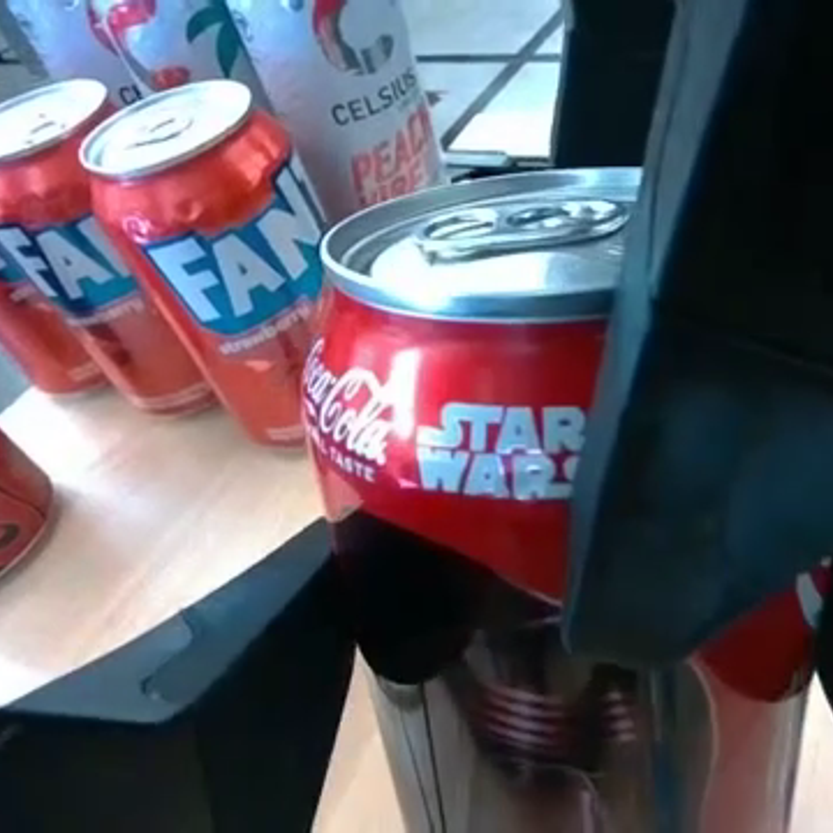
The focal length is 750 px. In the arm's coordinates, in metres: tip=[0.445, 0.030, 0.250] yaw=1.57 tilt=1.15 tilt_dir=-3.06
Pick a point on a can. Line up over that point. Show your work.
Can: pixel (461, 440)
Where the gripper would land: (582, 554)
Error right in the picture ~ -0.008 m
Error up in the picture ~ -0.016 m (as if seen from straight overhead; perspective puts the point's pixel above the landing spot)
Picture right, in the arm's axes = (cos(yaw), sin(yaw)) = (cos(1.57), sin(1.57)) = (0.001, 1.000)
Picture up, in the arm's axes = (-sin(yaw), cos(yaw)) = (-1.000, 0.001)
Move = error right * picture right + error up * picture up = -0.008 * (0.001, 1.000) + (-0.016) * (-1.000, 0.001) = (0.016, -0.008) m
Goal = tip + move = (0.445, 0.030) + (0.016, -0.008) = (0.461, 0.022) m
Distance to move = sqrt(0.016**2 + (-0.008)**2) = 0.018 m
Lined up before the move (within 0.02 m)? 0.018 < 0.02, so yes
